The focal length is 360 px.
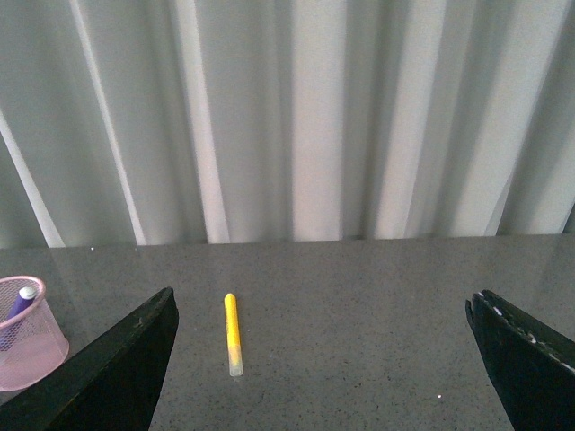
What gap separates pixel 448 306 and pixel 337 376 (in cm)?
21.0

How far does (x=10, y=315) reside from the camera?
1.372 feet

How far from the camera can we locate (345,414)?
37.0 centimetres

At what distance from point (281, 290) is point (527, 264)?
0.42 m

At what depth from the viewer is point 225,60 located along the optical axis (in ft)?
1.69

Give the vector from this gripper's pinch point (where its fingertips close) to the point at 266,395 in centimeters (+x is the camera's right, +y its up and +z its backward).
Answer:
(-3.1, -17.0, -29.0)

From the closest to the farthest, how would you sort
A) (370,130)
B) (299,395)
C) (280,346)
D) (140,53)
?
1. (299,395)
2. (280,346)
3. (140,53)
4. (370,130)

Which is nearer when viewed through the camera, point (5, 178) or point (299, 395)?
point (299, 395)

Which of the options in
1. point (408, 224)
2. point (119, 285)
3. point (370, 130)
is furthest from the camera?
point (408, 224)

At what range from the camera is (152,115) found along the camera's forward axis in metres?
0.57

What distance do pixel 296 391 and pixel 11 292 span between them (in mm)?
351

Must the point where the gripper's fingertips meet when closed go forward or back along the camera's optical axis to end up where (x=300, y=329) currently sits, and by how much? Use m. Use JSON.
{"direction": "forward", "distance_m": 0.377}

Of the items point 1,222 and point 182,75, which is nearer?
point 182,75

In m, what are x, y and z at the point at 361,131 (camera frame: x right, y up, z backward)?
(0.127, 0.153, -0.617)

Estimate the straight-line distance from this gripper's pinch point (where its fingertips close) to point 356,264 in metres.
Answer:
0.52

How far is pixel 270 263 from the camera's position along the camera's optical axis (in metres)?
0.61

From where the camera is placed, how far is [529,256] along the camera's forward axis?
62.3cm

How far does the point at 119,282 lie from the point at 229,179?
24.4 cm

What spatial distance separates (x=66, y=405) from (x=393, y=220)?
2.144 ft

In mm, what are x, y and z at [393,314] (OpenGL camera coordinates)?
(147, -133, -500)

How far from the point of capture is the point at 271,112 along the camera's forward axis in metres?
0.60

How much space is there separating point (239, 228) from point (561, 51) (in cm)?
59.2

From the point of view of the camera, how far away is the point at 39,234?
68.1 cm

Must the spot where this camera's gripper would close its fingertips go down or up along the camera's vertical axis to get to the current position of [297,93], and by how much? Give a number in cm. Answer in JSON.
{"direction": "up", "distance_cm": 21.8}

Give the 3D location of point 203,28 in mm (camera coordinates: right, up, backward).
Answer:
(-113, 258, -477)

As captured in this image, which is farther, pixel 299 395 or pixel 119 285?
pixel 119 285

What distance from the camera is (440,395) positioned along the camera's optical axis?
387 millimetres
